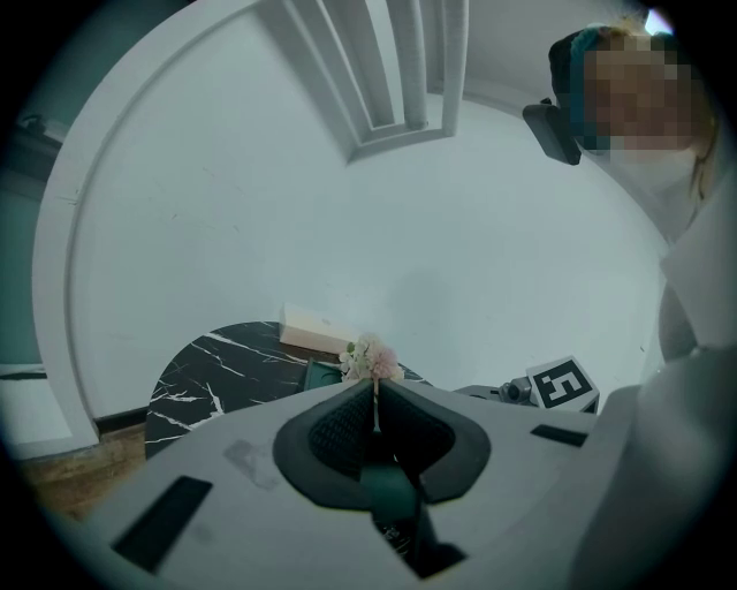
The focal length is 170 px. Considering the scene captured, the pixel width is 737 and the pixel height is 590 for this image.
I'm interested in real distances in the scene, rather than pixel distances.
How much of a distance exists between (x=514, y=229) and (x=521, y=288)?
283mm

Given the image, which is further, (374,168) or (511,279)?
(374,168)

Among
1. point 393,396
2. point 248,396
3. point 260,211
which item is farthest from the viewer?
point 260,211

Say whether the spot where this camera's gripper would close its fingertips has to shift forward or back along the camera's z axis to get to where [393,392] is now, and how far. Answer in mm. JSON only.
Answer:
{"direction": "back", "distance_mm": 20}

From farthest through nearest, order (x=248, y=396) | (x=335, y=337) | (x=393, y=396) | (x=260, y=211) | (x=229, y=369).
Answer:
(x=260, y=211), (x=335, y=337), (x=229, y=369), (x=248, y=396), (x=393, y=396)

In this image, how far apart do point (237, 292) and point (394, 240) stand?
0.753 meters

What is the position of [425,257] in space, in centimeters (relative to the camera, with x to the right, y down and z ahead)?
(24.4, -16.9, 76.0)

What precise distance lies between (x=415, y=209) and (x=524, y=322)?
0.736 metres

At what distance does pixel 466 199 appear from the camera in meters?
0.730

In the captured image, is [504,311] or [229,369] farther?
[504,311]

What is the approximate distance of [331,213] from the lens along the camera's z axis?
2.894ft

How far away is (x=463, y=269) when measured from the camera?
0.714 metres

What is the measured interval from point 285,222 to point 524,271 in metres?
1.133

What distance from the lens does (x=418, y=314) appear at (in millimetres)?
747

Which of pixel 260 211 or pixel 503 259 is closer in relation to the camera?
pixel 260 211

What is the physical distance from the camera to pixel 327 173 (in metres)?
0.822

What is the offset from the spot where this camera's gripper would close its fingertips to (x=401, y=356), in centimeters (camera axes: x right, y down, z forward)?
(12.4, 22.3, 63.5)

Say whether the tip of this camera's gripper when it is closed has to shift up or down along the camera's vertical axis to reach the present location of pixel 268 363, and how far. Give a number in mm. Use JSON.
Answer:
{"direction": "down", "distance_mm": 98}

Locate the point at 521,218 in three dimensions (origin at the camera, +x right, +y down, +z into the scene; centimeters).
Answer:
(73.1, -37.5, 65.5)

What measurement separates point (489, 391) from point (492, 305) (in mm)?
611

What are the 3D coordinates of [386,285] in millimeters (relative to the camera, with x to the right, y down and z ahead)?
(67, -44, 791)

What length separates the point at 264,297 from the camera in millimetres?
788

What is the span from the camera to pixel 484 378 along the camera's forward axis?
64.3 centimetres

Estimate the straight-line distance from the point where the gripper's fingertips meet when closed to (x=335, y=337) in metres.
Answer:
0.450

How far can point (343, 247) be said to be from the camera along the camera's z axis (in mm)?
851

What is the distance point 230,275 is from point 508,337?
3.956 ft

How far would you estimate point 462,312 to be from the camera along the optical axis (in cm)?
69.9
